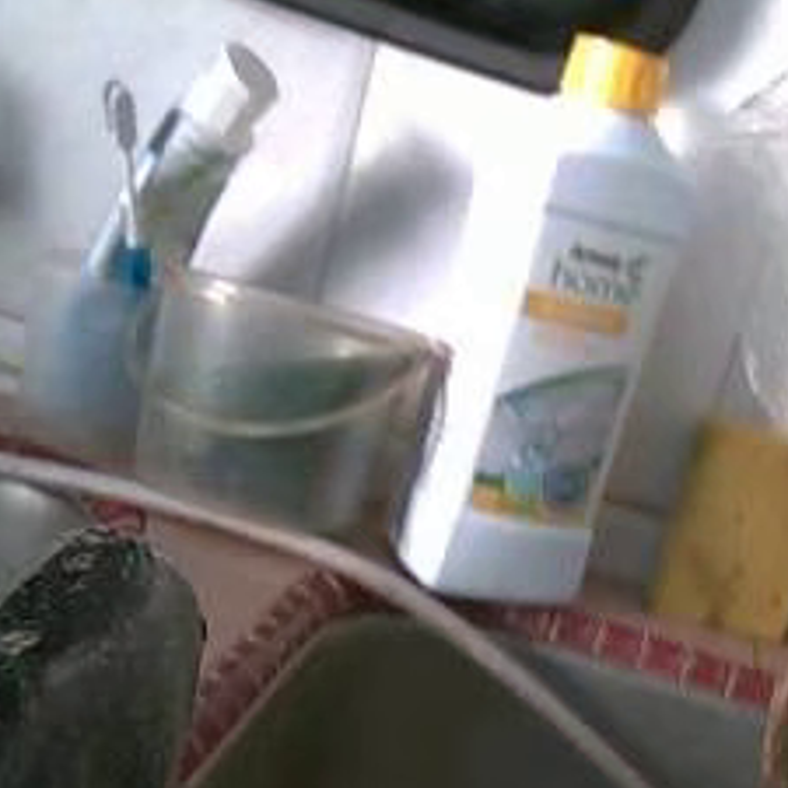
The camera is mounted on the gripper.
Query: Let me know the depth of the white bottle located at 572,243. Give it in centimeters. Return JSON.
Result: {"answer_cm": 55.0}
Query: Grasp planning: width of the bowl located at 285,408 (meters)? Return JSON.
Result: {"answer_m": 0.115}
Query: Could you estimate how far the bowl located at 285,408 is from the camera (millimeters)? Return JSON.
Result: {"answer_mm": 555}
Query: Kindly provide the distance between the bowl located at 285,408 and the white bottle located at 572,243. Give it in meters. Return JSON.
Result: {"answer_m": 0.130}
